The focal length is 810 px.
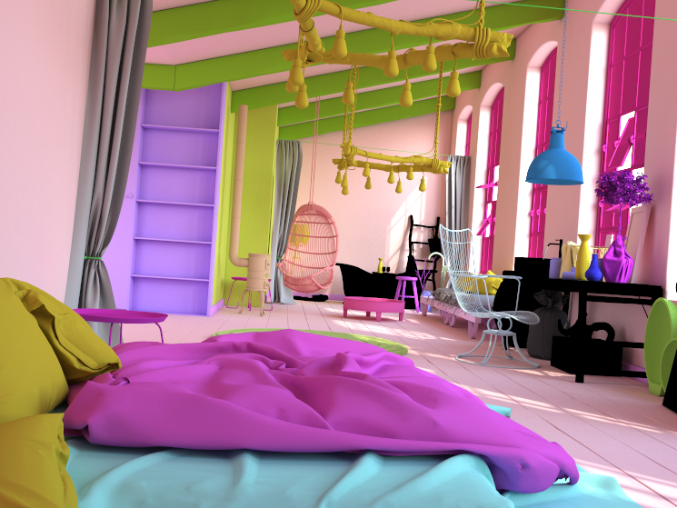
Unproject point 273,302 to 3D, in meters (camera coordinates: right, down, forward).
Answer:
(-1.08, 0.81, 13.46)

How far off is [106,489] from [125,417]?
11.2 inches

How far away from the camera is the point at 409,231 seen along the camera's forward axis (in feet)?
51.5

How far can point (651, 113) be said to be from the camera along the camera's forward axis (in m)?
7.03

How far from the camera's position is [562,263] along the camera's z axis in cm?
760

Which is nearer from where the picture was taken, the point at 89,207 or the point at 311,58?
the point at 89,207

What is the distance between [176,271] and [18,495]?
8440mm

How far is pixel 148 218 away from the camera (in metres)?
10.2

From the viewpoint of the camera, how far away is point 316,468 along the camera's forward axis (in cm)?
250

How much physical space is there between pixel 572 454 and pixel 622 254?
312 cm

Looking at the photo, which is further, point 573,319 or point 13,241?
point 573,319

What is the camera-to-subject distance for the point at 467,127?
15.3m

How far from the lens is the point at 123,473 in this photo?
7.59 feet

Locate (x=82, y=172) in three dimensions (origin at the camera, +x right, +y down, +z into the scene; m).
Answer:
(-1.73, -0.55, 5.40)

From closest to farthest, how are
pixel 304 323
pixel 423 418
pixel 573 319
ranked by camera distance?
pixel 423 418 → pixel 573 319 → pixel 304 323

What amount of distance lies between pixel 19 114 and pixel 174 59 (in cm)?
504

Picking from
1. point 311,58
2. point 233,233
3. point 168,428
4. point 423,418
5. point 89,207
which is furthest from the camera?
point 233,233

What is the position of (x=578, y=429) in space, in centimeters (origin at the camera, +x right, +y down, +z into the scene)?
(135, 99, 457)

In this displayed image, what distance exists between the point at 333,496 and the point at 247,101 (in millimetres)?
9516

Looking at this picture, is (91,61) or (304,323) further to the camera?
(304,323)

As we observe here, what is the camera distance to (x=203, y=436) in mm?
2499

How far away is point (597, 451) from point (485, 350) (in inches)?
172

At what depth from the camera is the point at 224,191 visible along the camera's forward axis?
1121cm
